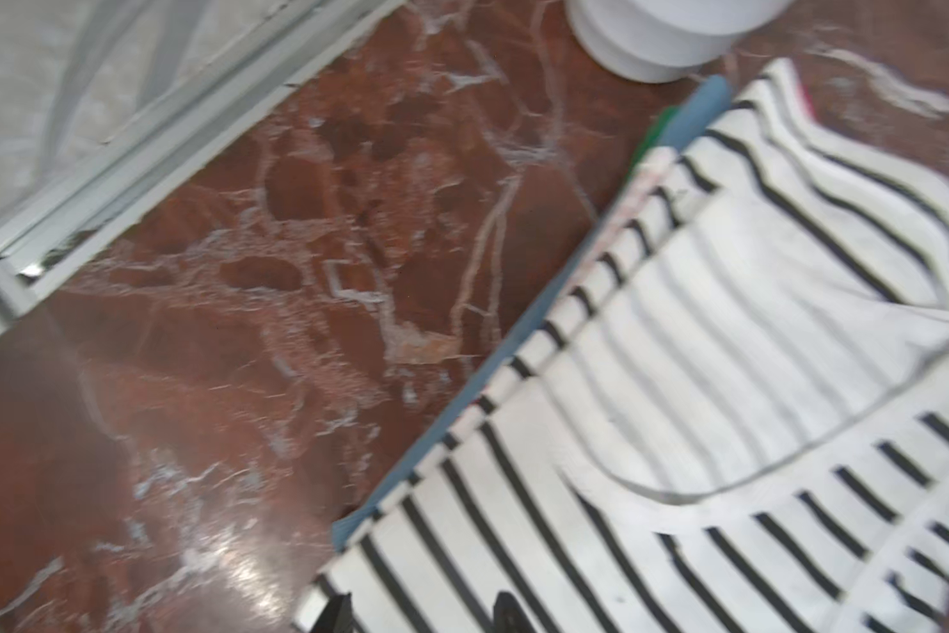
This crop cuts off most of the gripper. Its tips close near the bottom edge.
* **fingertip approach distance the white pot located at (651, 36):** 185 millimeters.
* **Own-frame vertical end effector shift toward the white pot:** Up.
